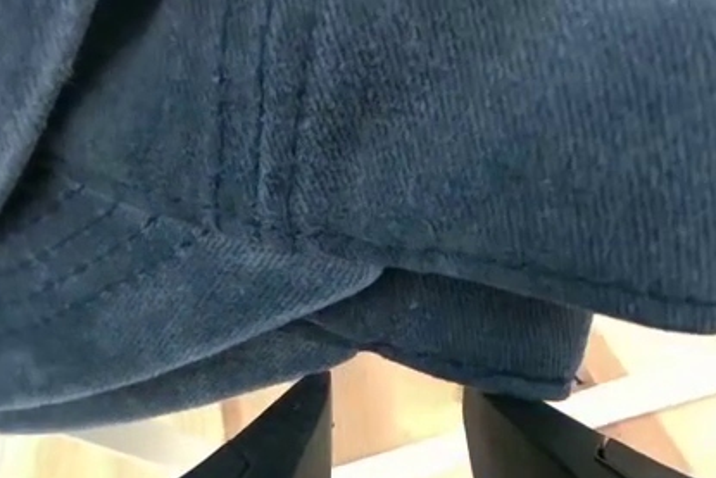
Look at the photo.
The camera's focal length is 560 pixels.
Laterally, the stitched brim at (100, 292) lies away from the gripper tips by 5.4 centimetres to the left.
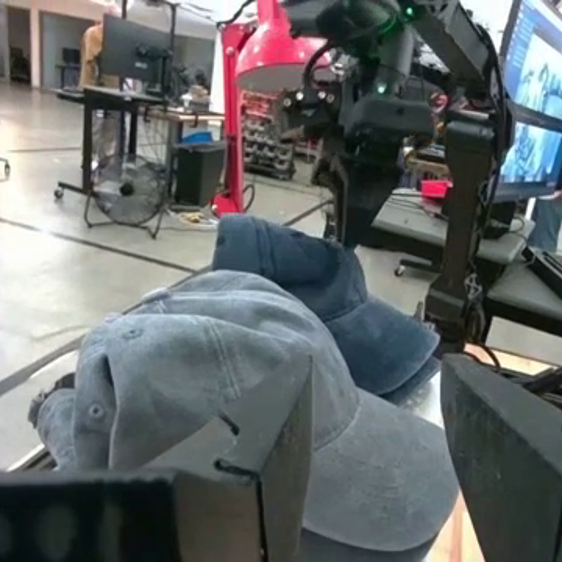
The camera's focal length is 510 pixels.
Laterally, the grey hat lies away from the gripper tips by 6.1 centimetres to the left.
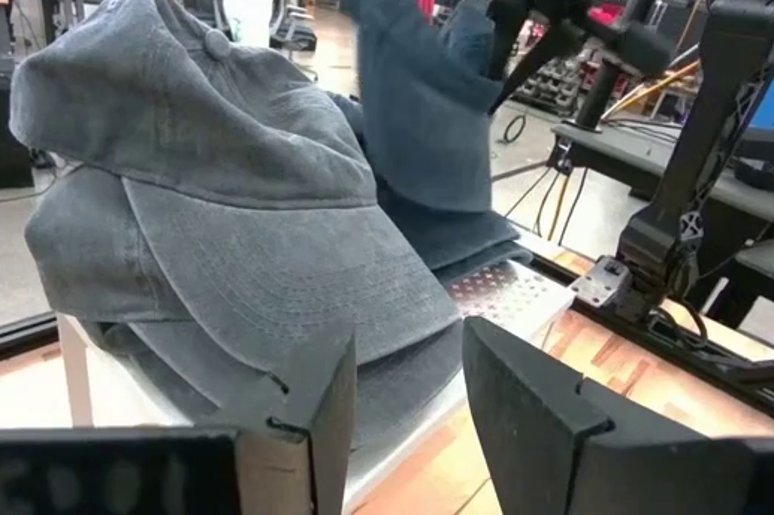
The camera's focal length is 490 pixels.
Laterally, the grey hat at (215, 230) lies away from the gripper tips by 7.2 centimetres to the left.
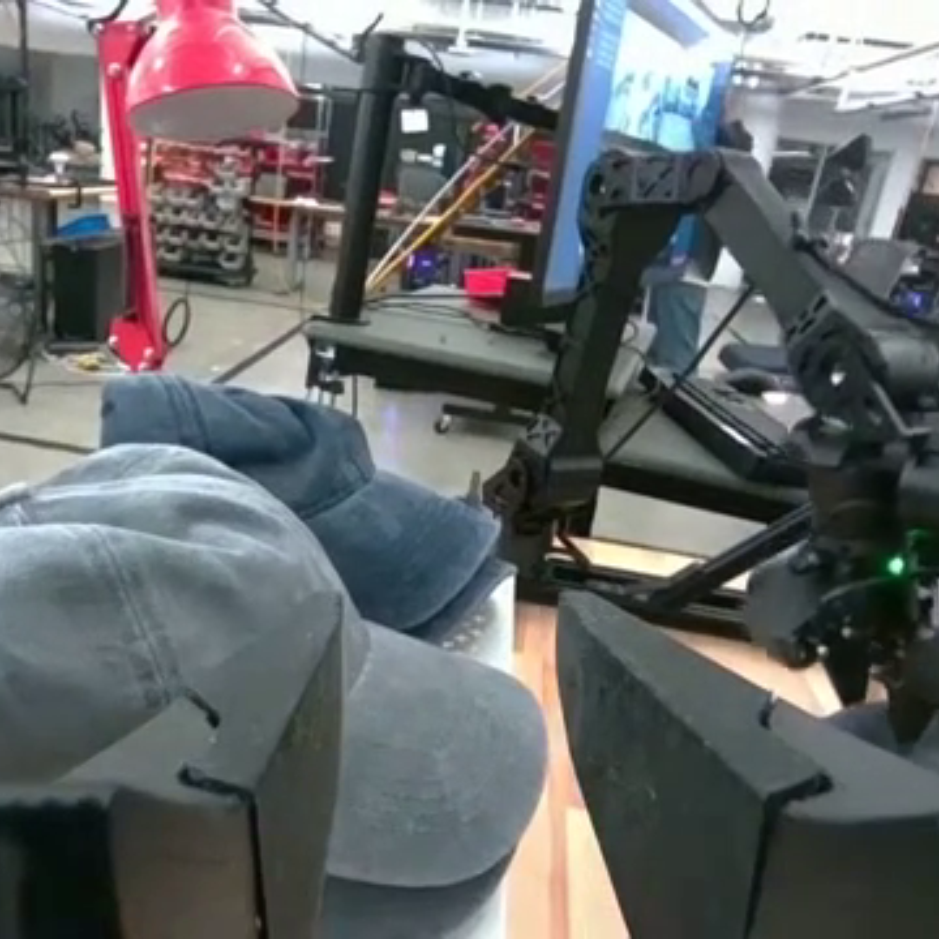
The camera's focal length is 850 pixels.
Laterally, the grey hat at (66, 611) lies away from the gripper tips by 8.9 centimetres to the left.
